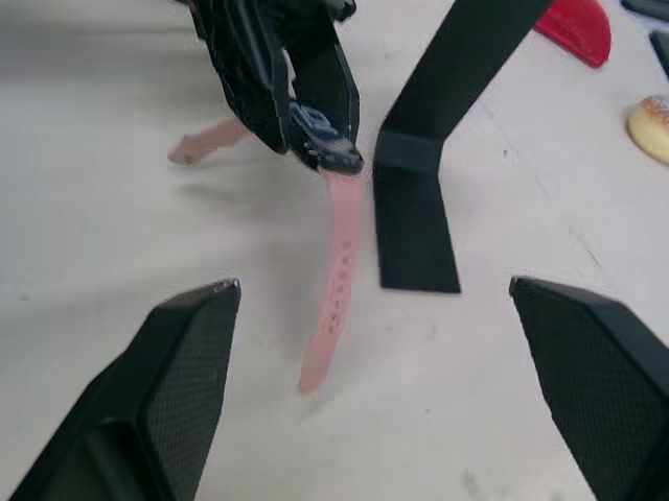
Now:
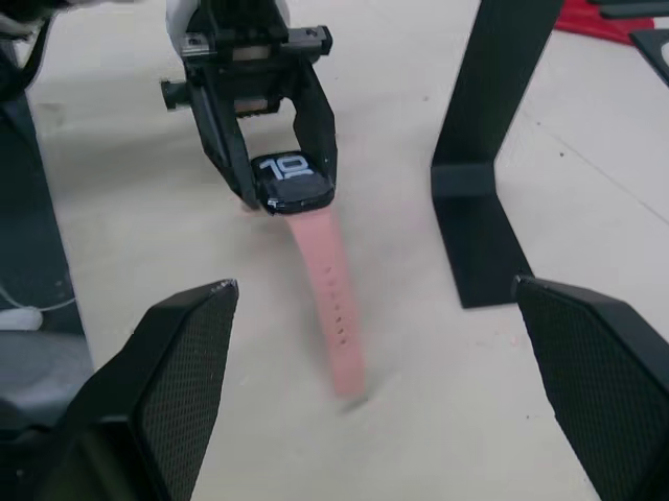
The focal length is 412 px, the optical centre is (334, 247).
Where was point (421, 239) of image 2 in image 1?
[354, 206]
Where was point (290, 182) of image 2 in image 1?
moved
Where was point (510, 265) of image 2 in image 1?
[437, 252]
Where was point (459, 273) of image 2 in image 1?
[385, 250]
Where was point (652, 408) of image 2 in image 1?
on the gripper
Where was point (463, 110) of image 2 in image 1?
[430, 77]
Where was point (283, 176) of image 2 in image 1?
moved
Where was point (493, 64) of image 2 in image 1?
[476, 34]
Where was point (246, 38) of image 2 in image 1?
out of view
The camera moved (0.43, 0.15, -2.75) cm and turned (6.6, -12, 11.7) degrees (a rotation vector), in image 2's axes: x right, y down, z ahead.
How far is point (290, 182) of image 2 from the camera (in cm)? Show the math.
Match in image 1: it moved, so can't triangulate
Depth ~ 18.4 cm
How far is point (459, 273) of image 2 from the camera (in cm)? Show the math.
Match in image 1: (385, 250)
Lens distortion: small
With the camera's turn undone = (385, 250) rotated by (-6.6, 12, -11.7) degrees = (481, 279)
Disparity in x = 481 - 459 = 22 px
Pixels from centre = 481 - 334 = 147 px
Depth = (focal length * move right - pixels from centre * move ahead) / disparity = (412 * 0.43 - 147 * (-2.75)) / 22 = (177.16 - (-404.25)) / 22 = 581.41 / 22 = 26.4 cm
